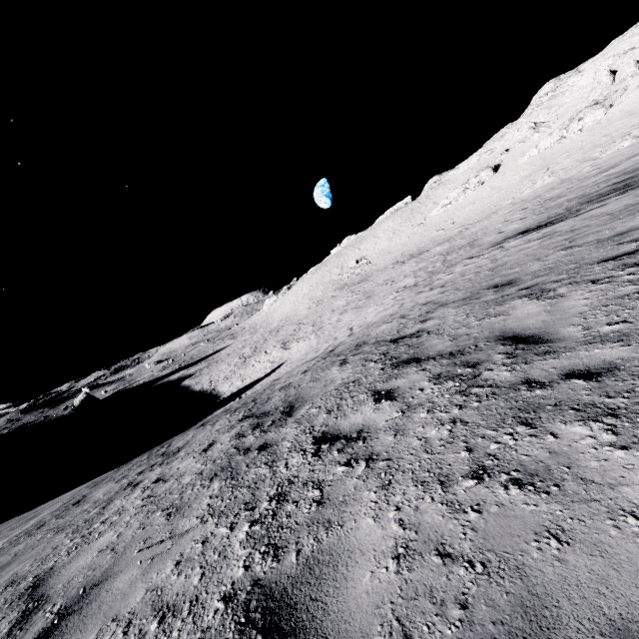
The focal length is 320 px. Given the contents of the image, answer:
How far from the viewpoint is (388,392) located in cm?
453

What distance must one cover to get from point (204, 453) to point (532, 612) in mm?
5915

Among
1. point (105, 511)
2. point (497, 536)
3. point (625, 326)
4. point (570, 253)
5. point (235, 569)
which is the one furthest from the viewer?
point (570, 253)

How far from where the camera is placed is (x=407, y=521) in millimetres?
2170

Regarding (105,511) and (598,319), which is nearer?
(598,319)

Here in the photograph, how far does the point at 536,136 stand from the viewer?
50.6 metres

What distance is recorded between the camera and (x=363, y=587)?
1855 millimetres

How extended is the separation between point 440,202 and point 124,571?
7039 cm

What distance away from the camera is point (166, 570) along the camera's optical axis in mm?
2957

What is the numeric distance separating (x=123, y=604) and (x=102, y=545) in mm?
1878

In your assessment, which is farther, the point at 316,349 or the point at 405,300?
the point at 316,349

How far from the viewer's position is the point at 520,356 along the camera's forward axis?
12.3 feet

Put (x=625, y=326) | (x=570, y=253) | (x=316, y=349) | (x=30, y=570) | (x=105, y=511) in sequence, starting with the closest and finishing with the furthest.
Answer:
1. (x=625, y=326)
2. (x=30, y=570)
3. (x=105, y=511)
4. (x=570, y=253)
5. (x=316, y=349)

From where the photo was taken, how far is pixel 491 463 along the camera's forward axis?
233cm

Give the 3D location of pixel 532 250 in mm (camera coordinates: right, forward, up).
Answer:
(7334, 10992, 2387)

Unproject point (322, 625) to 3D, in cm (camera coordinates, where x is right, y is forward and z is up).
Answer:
(2, 175, -168)

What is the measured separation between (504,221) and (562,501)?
38007 mm

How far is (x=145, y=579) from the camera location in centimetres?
297

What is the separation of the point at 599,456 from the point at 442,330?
14.5 ft

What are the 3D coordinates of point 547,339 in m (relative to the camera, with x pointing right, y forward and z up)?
(2.74, 3.84, -0.25)

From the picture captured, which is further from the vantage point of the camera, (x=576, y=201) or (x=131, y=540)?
(x=576, y=201)

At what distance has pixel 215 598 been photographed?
2.33 m

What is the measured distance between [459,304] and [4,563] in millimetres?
10555
